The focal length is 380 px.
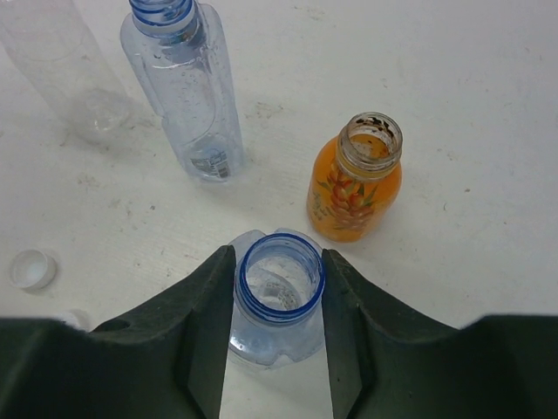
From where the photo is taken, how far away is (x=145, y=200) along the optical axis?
331 mm

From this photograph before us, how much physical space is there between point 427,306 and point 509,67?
0.279m

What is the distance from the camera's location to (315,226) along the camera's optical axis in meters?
0.313

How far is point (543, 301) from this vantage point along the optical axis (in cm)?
30.6

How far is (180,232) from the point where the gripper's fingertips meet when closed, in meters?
0.190

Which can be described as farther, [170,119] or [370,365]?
[170,119]

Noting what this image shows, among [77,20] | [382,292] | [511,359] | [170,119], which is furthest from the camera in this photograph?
[77,20]

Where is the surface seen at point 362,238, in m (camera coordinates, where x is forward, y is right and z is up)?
(0.322, 0.071, -0.025)

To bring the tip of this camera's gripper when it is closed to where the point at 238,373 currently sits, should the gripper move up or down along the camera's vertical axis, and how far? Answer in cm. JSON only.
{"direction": "down", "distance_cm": 10.3}

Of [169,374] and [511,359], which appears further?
[169,374]

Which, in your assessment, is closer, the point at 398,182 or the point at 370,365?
the point at 370,365

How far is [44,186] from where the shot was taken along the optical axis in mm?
334

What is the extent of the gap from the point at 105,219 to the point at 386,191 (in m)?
0.232

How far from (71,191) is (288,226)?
192mm

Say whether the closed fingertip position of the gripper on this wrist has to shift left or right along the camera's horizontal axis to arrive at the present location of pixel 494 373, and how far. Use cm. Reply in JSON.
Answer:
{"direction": "right", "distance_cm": 2.0}

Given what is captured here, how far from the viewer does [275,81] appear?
381 millimetres

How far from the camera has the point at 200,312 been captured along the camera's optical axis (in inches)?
3.31

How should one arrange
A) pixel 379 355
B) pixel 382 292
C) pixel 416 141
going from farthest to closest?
1. pixel 416 141
2. pixel 382 292
3. pixel 379 355

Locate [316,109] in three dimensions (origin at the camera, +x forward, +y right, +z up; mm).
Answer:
(370, 36, 98)

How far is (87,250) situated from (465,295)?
313 millimetres

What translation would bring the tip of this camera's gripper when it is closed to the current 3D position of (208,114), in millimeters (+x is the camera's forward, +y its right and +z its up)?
(94, -44, 79)

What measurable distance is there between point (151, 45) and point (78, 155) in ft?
0.638

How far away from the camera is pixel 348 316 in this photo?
0.084 meters

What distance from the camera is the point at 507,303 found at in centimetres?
30.4

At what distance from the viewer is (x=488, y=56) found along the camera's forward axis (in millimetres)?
401

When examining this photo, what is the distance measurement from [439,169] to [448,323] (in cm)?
13.8

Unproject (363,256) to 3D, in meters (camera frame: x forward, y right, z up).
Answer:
(0.317, 0.071, -0.039)
